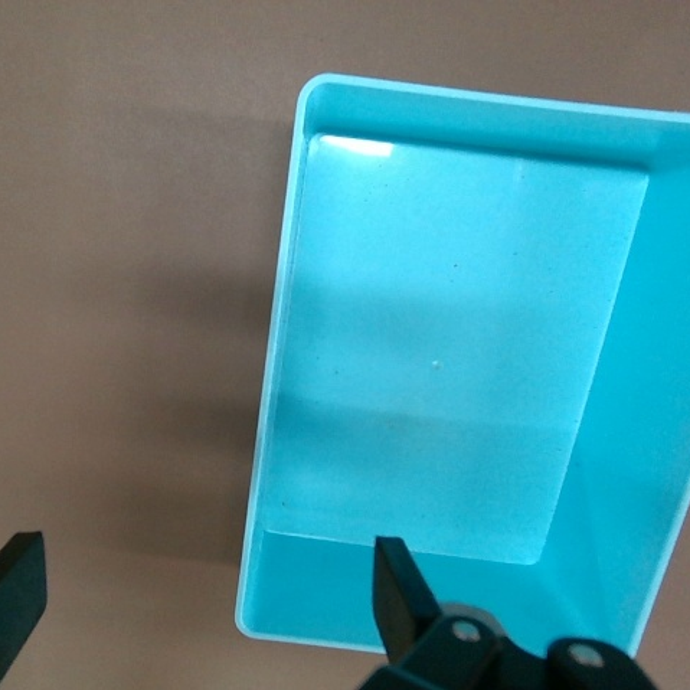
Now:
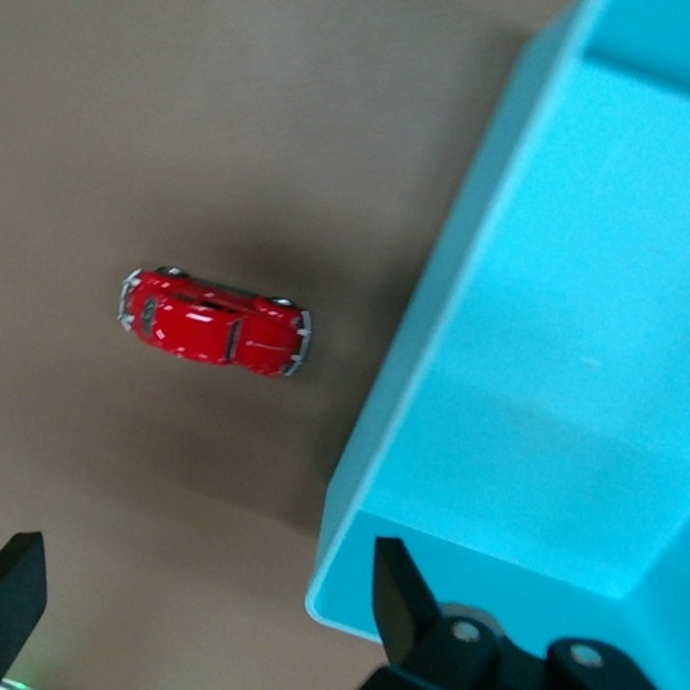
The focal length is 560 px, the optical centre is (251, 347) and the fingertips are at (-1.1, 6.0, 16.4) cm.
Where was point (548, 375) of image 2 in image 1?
[403, 381]
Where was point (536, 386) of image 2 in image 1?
[398, 393]
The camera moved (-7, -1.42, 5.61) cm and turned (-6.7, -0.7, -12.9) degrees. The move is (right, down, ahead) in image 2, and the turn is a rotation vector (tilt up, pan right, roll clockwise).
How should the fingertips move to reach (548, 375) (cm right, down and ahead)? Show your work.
Same point in image 1: (403, 381)
Lens distortion: small
With the camera's turn undone = (403, 381) rotated by (6.7, 0.7, 12.9) degrees = (406, 350)
Shift in x = 406 - 548 = -142 px
Pixels from centre = 406 - 251 = 155 px
Depth = (focal length * move right - pixels from centre * move ahead) / shift = (560 * (-7) - 155 * 5.61) / (-142) = (-3920 - 869.55) / (-142) = -4789.55 / (-142) = 33.7 cm
Right of the camera = (x - centre x) * depth / focal length = (548 - 251) * 33.7 / 560 = 17.9 cm
Down from the camera = (y - centre y) * depth / focal length = (375 - 347) * 33.7 / 560 = 1.7 cm
From the fingertips = (right, down, depth) - fingertips = (17.9, 1.7, 33.7) - (-1.1, 6.0, 16.4) = (19.0, -4.3, 17.3) cm
Would closing now pinch that exact spot? no
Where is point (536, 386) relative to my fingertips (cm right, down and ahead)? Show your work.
Same point in image 1: (398, 393)
Lens distortion: small
With the camera's turn undone = (398, 393) rotated by (6.7, 0.7, 12.9) degrees = (398, 360)
Shift in x = 398 - 536 = -138 px
Pixels from centre = 398 - 251 = 147 px
Depth = (focal length * move right - pixels from centre * move ahead) / shift = (560 * (-7) - 147 * 5.61) / (-138) = (-3920 - 824.67) / (-138) = -4744.67 / (-138) = 34.4 cm
Right of the camera = (x - centre x) * depth / focal length = (536 - 251) * 34.4 / 560 = 17.5 cm
Down from the camera = (y - centre y) * depth / focal length = (386 - 347) * 34.4 / 560 = 2.4 cm
From the fingertips = (right, down, depth) - fingertips = (17.5, 2.4, 34.4) - (-1.1, 6.0, 16.4) = (18.6, -3.6, 18.0) cm
Would closing now pinch that exact spot? no
